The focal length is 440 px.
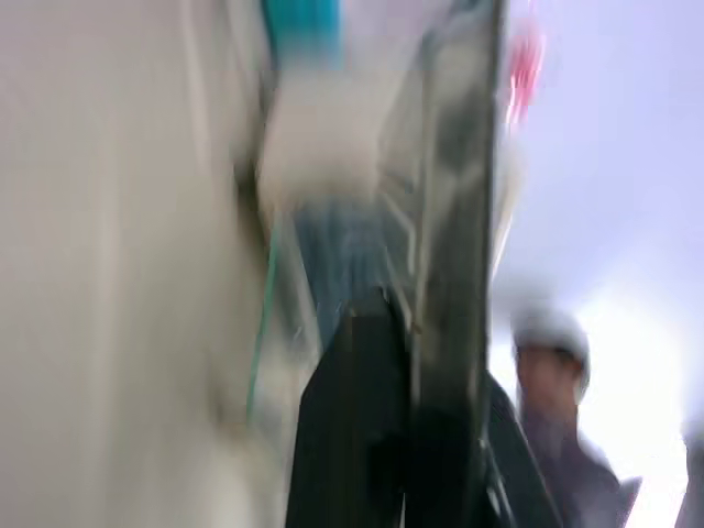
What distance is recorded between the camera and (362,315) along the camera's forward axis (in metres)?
0.07

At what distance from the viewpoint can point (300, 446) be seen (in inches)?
2.35

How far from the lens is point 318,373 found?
6.7 cm
